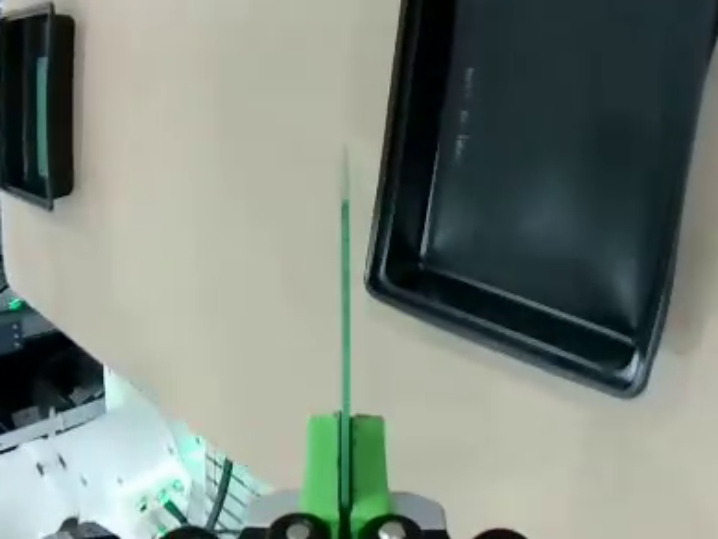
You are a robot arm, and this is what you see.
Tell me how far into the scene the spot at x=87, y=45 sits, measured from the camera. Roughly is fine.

0.52 m

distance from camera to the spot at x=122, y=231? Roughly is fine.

0.53 m

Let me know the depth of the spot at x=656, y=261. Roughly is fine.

0.24 m

